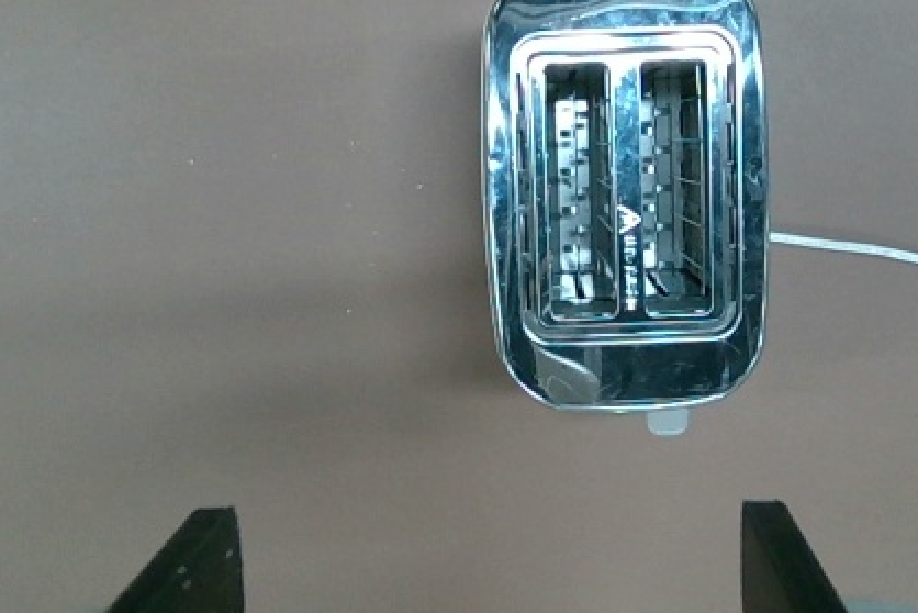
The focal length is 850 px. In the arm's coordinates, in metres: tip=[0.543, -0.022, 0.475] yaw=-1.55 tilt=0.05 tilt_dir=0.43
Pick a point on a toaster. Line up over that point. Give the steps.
Toaster: at (627, 207)
Spot straight below the gripper: (534, 283)
Gap right in the image ≈ 0.051 m
Gap up in the image ≈ 0.040 m
Image right, in the arm's axes = (cos(yaw), sin(yaw)) = (cos(-1.55), sin(-1.55)) = (0.021, -1.000)
Image up, in the arm's axes = (-sin(yaw), cos(yaw)) = (1.000, 0.021)
Move = gap right * image right + gap up * image up = 0.051 * (0.021, -1.000) + 0.040 * (1.000, 0.021) = (0.041, -0.050) m
New position = tip + move = (0.543, -0.022) + (0.041, -0.050) = (0.584, -0.072) m
Length of the move = sqrt(0.041^2 + (-0.050)^2) = 0.065 m
Already lined up (within 0.02 m)? 0.065 >= 0.02, so no
